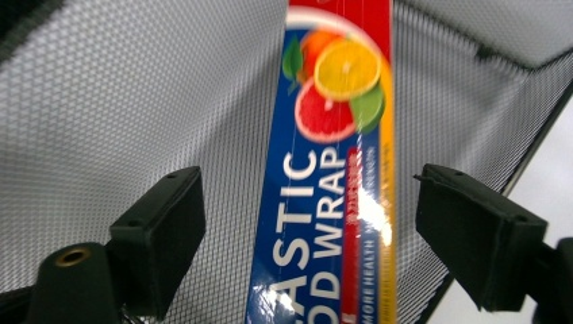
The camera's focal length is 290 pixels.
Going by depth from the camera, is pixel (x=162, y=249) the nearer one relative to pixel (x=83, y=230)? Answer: Yes.
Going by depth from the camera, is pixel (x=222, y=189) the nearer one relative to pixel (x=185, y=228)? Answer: No.
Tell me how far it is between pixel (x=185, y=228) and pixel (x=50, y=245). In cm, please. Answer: 20.9 cm.
